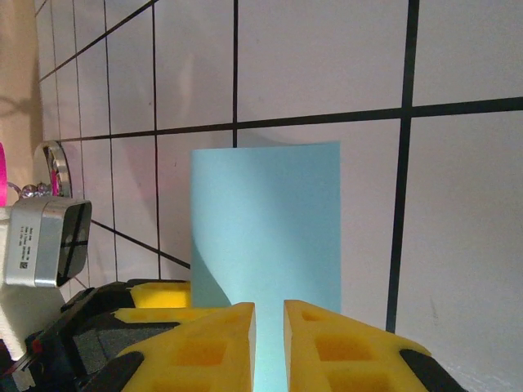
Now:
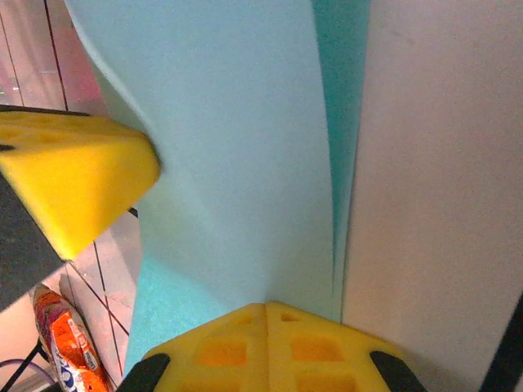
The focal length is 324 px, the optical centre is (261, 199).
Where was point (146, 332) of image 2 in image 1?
hidden
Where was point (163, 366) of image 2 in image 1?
on the gripper
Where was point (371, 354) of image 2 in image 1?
on the gripper
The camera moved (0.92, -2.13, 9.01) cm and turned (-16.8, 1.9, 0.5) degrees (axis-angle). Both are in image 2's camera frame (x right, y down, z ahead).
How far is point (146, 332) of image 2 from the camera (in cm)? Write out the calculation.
In image 1: hidden, so can't triangulate
Depth ~ 15.0 cm
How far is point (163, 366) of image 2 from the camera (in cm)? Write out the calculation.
In image 1: it moves with the camera, so can't triangulate
Depth ~ 6.0 cm
